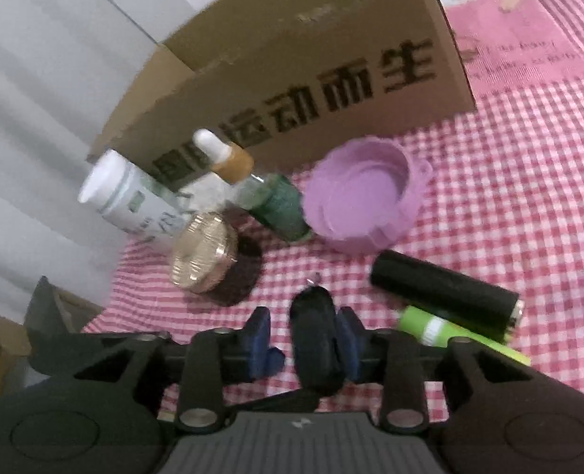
Prompt: How far is the black cylinder at (443, 294) located from the key fob at (316, 341)?
A. 11 centimetres
B. 6 centimetres
C. 4 centimetres
D. 18 centimetres
Response: B

Prompt: Looking at this photo, is the black cylinder at (443, 294) farther from the camera than the spot at (199, 135)?
A. No
B. Yes
Response: A

Prompt: How far is the spot at (184, 51) away from the spot at (217, 145)?
A. 17 centimetres
B. 31 centimetres
C. 56 centimetres
D. 103 centimetres
Response: B

